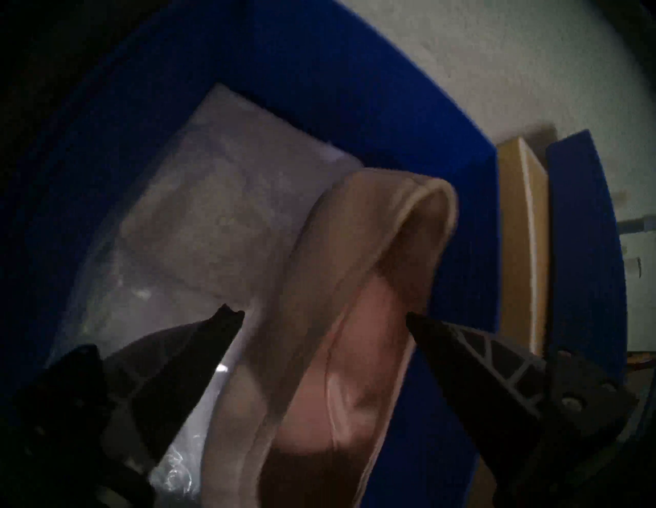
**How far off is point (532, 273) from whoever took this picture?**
10.4 cm

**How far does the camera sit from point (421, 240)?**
12.5 cm

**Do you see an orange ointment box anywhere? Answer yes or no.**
no

